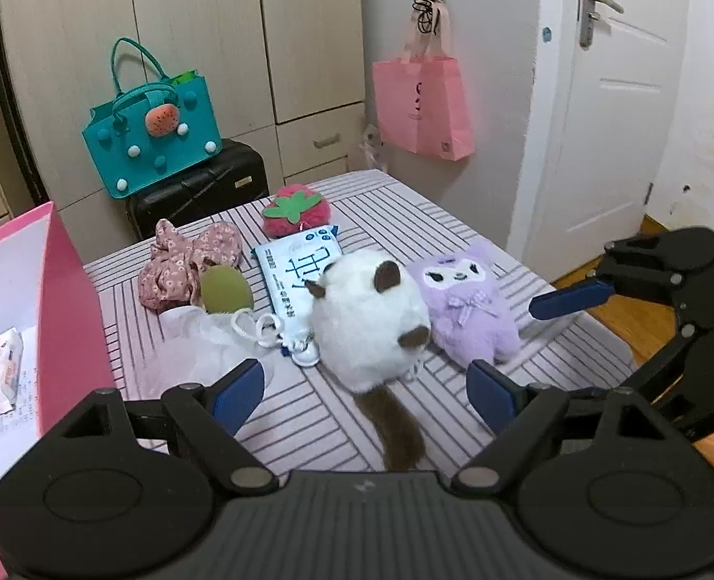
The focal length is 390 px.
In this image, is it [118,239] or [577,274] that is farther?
[577,274]

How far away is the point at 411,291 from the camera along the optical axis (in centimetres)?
22.0

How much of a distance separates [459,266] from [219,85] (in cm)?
93.7

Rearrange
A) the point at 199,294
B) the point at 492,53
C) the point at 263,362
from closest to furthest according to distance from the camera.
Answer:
the point at 263,362 → the point at 199,294 → the point at 492,53

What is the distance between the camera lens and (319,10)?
927 mm

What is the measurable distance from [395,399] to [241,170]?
2.561ft

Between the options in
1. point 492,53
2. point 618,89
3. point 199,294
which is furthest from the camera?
point 618,89

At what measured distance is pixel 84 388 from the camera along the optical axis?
0.172 metres

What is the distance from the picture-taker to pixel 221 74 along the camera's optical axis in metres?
0.886

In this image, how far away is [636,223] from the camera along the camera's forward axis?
4.407 feet

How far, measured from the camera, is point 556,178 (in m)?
0.902

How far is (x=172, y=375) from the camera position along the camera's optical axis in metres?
0.204

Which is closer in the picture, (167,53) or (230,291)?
(230,291)

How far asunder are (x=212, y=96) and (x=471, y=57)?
68.4cm

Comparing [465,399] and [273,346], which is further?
[273,346]

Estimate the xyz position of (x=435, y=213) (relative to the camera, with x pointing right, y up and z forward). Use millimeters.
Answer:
(84, 82, 405)

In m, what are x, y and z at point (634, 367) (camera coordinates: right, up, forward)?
(0.212, -0.061, 0.237)

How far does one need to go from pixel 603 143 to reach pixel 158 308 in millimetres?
1170

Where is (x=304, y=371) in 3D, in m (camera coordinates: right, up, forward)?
(-0.036, -0.055, 0.259)

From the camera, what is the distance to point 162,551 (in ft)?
0.125

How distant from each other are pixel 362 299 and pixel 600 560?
18.1 centimetres

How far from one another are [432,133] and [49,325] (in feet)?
3.098

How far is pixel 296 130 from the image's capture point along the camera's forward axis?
44.70 inches
